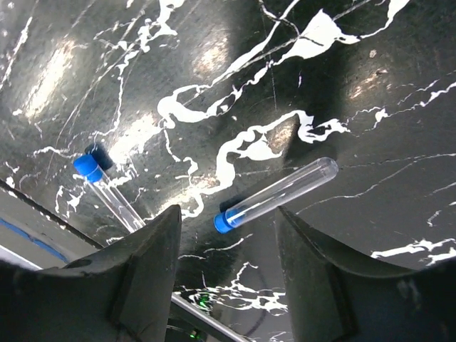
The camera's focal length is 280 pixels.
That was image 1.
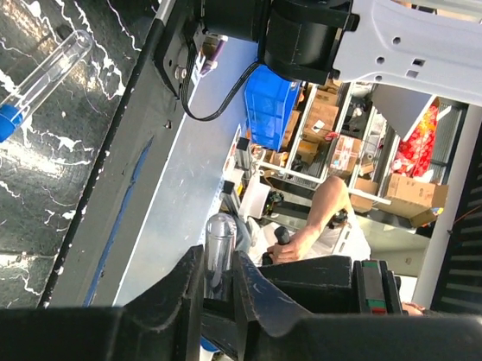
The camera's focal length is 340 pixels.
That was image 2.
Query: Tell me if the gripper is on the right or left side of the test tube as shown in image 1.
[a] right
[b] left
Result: [b] left
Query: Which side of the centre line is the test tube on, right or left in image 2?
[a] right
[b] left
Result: [b] left
